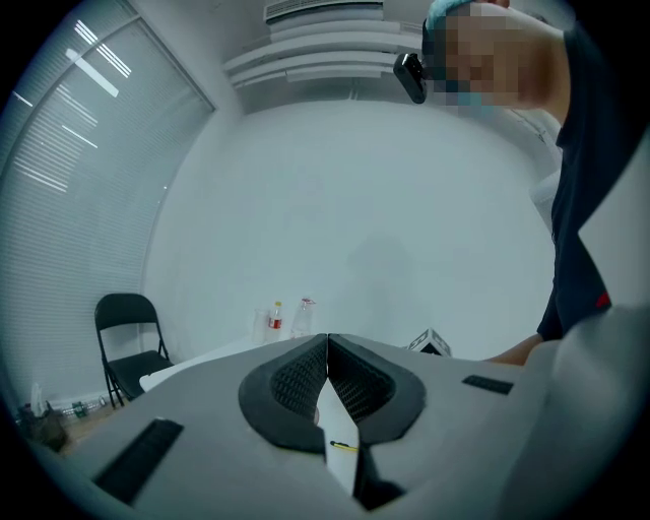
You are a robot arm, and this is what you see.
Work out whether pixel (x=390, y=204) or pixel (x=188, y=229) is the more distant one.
It's pixel (x=188, y=229).
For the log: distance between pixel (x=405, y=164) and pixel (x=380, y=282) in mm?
About 738 mm, straight-line.
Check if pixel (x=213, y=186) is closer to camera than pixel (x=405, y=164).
No.
